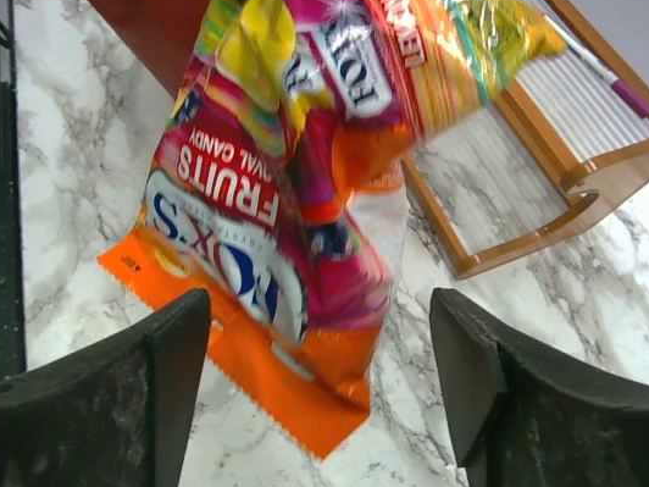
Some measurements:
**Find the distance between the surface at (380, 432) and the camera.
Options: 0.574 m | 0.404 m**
0.404 m

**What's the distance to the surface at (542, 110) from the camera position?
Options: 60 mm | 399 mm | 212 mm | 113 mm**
399 mm

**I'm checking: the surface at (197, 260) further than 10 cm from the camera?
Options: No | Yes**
Yes

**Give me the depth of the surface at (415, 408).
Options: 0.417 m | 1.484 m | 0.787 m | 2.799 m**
0.417 m

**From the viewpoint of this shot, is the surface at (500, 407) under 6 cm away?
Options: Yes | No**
No

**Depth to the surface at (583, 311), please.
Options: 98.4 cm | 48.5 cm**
48.5 cm

